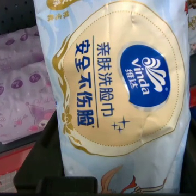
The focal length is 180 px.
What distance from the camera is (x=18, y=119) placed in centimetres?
29.9

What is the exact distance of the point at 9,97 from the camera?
0.951ft

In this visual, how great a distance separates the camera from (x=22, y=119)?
302 millimetres

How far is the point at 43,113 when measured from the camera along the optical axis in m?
0.310

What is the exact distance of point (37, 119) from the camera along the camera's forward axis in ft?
1.026

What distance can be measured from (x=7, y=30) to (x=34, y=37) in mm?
147

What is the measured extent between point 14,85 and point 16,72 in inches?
1.31

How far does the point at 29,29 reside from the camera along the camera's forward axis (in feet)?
1.324

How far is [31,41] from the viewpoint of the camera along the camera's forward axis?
1.240ft

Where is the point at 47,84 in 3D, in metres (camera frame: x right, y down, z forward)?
(-0.083, -0.022, 0.294)

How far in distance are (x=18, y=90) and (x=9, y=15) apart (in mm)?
265

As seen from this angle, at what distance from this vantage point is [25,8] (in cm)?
44.6

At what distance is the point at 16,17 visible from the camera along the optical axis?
45.6 cm

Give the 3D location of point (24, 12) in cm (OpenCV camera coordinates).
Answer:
(-18.3, -21.5, 45.1)

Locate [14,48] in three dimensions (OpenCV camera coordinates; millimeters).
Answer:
(-173, -104, 376)

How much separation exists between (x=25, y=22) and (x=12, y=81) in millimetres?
239
